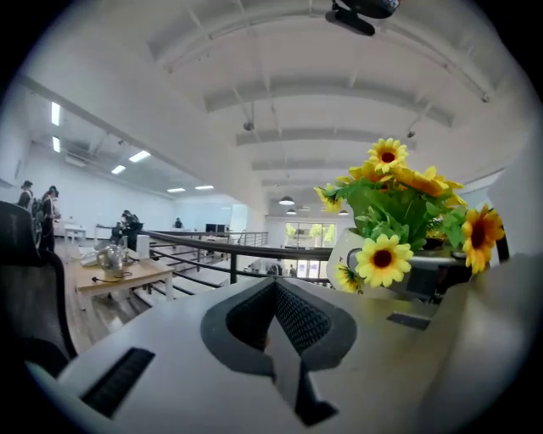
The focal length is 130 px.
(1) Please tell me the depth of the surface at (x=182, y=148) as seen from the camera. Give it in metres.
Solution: 1.782
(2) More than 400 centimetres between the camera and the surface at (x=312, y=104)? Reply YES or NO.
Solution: NO.
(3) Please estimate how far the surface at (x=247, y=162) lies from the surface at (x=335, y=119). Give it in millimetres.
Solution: 3135
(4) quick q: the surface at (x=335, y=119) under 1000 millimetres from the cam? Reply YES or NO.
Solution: NO.
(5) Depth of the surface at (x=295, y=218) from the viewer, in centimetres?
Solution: 619.0
